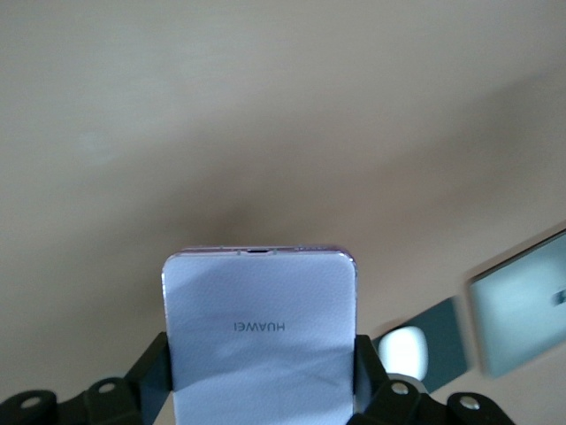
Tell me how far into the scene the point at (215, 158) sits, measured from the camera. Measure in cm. 36.3
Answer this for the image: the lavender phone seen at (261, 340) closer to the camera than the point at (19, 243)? Yes
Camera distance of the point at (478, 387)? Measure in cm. 58.8
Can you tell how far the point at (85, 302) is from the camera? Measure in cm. 36.9
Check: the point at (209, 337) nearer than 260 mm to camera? Yes
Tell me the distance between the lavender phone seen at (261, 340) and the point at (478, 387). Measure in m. 0.624
